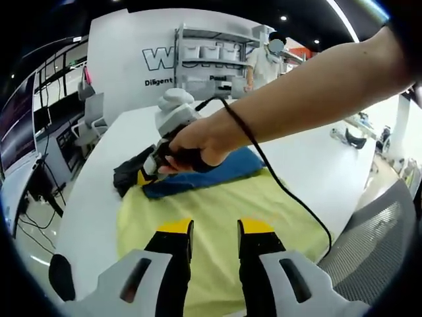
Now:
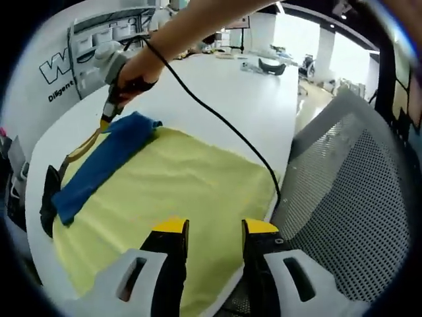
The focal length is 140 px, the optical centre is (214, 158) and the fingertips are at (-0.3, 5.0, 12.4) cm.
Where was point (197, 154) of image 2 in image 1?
[287, 200]
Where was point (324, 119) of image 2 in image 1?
[380, 203]
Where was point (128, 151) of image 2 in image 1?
[237, 175]
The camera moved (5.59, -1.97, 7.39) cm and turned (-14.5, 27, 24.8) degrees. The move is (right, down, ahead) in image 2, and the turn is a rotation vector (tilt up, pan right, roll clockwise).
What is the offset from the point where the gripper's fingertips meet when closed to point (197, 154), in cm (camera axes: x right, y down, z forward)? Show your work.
Match in image 1: (287, 200)
Lens distortion: too large to triangulate
Depth ≈ 22.5 cm
Right of the camera = (x - centre x) * depth / focal length = (197 - 214) * 22.5 / 140 = -2.7 cm
Down from the camera = (y - centre y) * depth / focal length = (154 - 158) * 22.5 / 140 = -0.6 cm
From the fingertips = (right, down, depth) - fingertips = (-2.7, -0.6, 22.5) - (-0.3, 5.0, 12.4) = (-2.4, -5.6, 10.1) cm
If I closed now, would that point be between the fingertips? no
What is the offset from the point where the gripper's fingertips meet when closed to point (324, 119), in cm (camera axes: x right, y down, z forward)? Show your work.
Match in image 1: (380, 203)
Lens distortion: too large to triangulate
Depth ≈ 19.7 cm
Right of the camera ≈ 20.7 cm
Down from the camera ≈ -7.4 cm
From the fingertips = (right, down, depth) - fingertips = (20.7, -7.4, 19.7) - (-0.3, 5.0, 12.4) = (21.0, -12.4, 7.3) cm
If I closed now, would that point be between the fingertips? no
